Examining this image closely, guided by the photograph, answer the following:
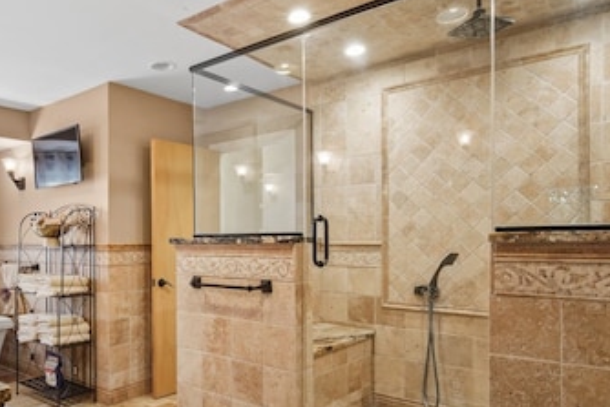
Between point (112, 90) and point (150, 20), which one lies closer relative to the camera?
point (150, 20)

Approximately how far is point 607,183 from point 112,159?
118 inches

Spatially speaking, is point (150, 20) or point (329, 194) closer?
point (150, 20)

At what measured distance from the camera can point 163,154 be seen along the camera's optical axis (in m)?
3.72

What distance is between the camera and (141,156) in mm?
3710

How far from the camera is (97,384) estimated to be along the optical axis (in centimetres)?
337

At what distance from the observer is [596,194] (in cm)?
206

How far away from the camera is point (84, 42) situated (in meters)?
2.78

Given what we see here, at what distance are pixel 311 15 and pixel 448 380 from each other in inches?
95.5

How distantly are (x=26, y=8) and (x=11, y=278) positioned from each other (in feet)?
8.73

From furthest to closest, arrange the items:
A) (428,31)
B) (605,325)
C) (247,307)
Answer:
(428,31), (247,307), (605,325)

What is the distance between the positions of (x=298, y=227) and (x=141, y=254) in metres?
1.69

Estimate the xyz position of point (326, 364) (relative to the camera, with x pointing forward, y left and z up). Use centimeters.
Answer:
(289, -11, -101)

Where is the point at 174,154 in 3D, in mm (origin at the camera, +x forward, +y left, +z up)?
(3821, 1127, 409)

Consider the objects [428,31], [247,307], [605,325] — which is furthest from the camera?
[428,31]

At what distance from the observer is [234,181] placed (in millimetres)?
3138

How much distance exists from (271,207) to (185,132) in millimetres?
1607

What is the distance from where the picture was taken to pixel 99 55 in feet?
9.80

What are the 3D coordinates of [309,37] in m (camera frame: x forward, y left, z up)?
(2.82, 0.01, 0.94)

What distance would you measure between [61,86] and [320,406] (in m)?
3.06

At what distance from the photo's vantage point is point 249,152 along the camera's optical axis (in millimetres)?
3356

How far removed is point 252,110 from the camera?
11.3ft

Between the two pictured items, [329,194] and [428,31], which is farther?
[329,194]
